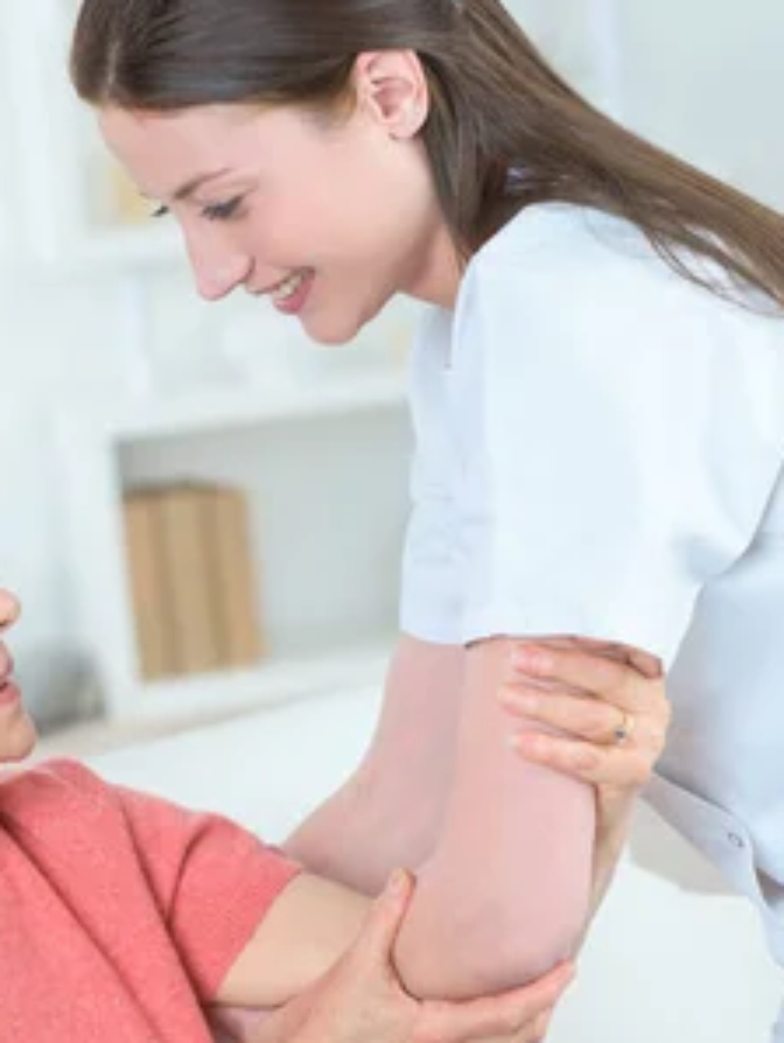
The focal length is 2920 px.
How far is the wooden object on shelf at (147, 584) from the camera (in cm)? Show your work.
Edges: (139, 487), (154, 682)
Real size ≈ 33.0 cm
Size in pixels = √((154 − 139)² + (682 − 487)²) = 196 px
Depth = focal length × real size ÷ size in pixels = 2920 × 33.0 ÷ 196 = 491.6 cm
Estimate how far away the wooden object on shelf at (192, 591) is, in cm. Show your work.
Edges: (188, 482), (197, 675)
Real size ≈ 32.6 cm
Size in pixels = √((197 − 188)² + (675 − 482)²) = 193 px
Depth = focal length × real size ÷ size in pixels = 2920 × 32.6 ÷ 193 = 493.2 cm
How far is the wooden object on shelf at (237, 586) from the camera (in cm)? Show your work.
Edges: (228, 484), (242, 668)
Real size ≈ 31.4 cm
Size in pixels = √((242 − 228)² + (668 − 484)²) = 185 px
Depth = focal length × real size ÷ size in pixels = 2920 × 31.4 ÷ 185 = 495.6 cm
